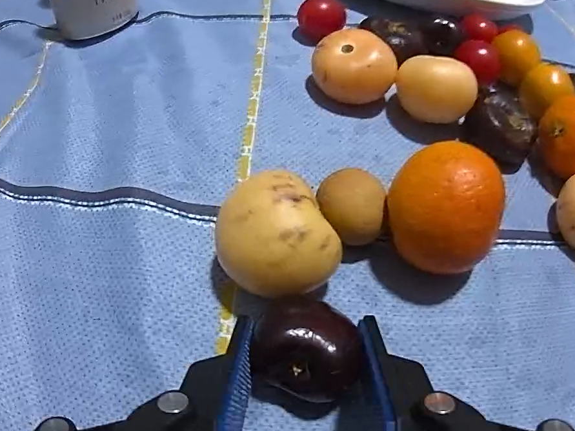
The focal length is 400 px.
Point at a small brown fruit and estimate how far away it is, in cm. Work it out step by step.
Location: (350, 206)
Endpoints: (334, 172), (379, 236)
Span in the image = √((379 - 334)² + (236 - 172)²) = 78 px
Physical span ≈ 2.8 cm
Depth = focal length × physical span / span in the image = 400 × 2.8 / 78 = 14.4 cm
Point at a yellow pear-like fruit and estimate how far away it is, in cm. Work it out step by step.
Location: (274, 242)
Endpoints: (240, 182), (304, 293)
Span in the image = √((304 - 240)² + (293 - 182)²) = 128 px
Physical span ≈ 3.9 cm
Depth = focal length × physical span / span in the image = 400 × 3.9 / 128 = 12.2 cm
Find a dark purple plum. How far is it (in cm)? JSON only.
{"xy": [306, 353], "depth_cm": 10.5}
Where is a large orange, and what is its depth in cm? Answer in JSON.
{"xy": [446, 206], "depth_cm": 11.8}
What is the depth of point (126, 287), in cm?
13.4
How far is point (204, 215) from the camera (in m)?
0.156
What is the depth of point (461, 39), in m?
0.217
